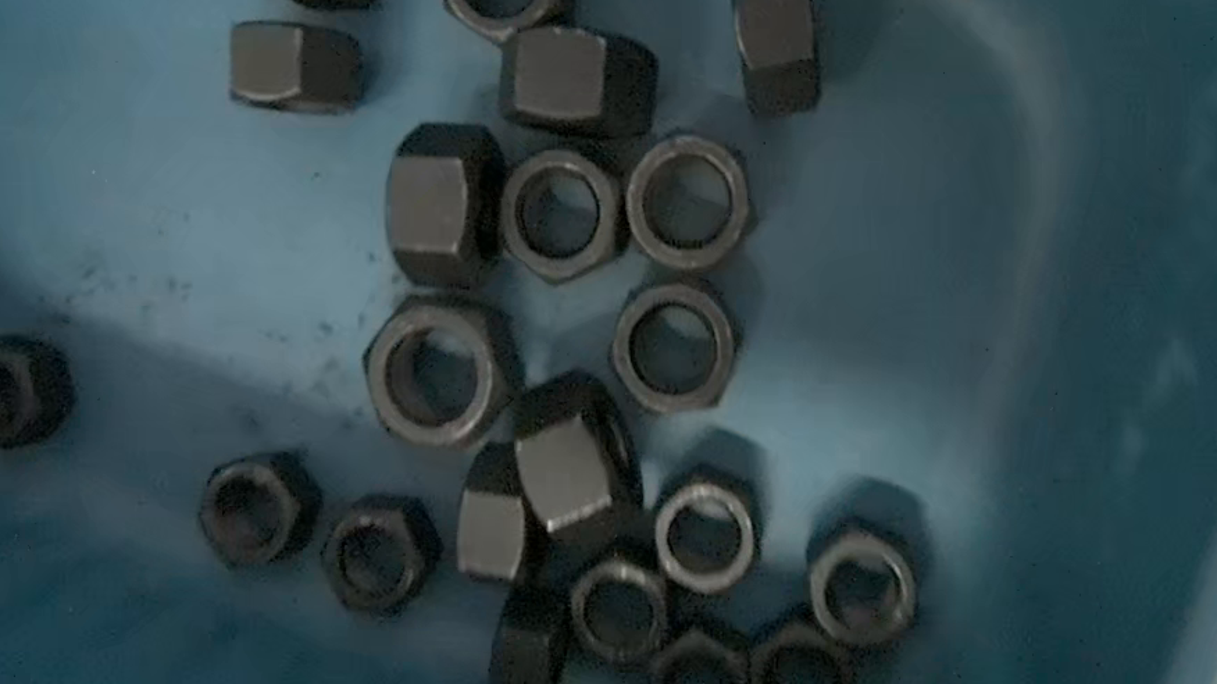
<question>Starting at the black nut at [4, 383] in the picture, which horizontal direction leads away from the neighbour nut at [580, 81], right or left?</question>
<answer>left</answer>
<question>Would the black nut at [4, 383] be left of centre in a horizontally flipped copy of this image?</question>
<answer>no</answer>
